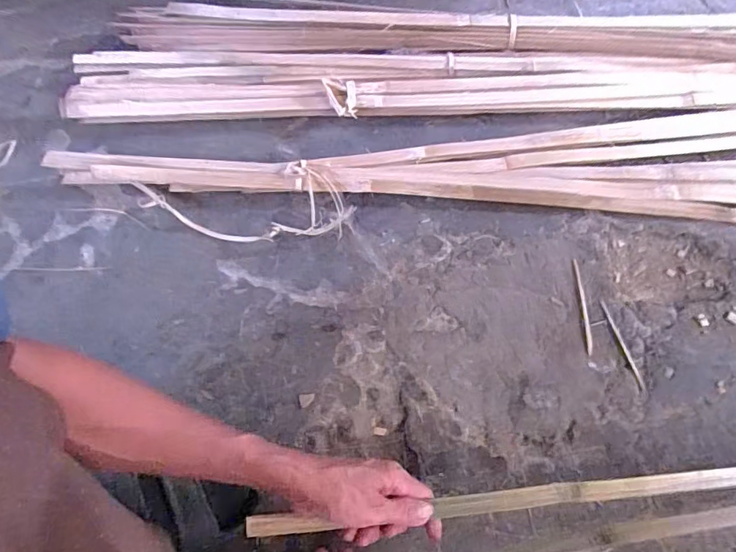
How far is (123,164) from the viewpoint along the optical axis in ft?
2.288

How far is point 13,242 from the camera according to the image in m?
0.706

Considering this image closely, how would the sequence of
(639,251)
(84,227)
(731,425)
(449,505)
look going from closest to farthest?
(449,505) → (731,425) → (639,251) → (84,227)

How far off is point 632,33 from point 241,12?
590 millimetres

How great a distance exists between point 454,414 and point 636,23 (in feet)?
2.126

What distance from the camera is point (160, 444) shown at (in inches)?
16.03

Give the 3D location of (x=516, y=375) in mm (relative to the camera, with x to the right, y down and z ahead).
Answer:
(171, 114, 570)

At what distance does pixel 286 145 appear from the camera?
0.746m

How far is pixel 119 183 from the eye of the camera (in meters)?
0.729

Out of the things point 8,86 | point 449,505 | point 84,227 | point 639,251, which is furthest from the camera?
point 8,86

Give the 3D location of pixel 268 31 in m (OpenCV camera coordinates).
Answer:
(-0.152, -0.377, 0.788)

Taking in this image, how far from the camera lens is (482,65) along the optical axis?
0.757 metres

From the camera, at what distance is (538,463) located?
526mm

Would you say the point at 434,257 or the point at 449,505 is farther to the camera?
the point at 434,257

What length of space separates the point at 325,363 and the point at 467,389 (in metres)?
0.165

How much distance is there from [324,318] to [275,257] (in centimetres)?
11.1

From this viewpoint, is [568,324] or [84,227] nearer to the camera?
[568,324]

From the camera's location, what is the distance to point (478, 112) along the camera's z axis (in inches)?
28.90

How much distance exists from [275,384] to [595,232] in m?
0.448

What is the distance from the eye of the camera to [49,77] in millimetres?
847

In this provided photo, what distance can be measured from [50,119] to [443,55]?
2.013 ft

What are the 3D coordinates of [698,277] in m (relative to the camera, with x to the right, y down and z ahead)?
(0.420, 0.002, 0.617)
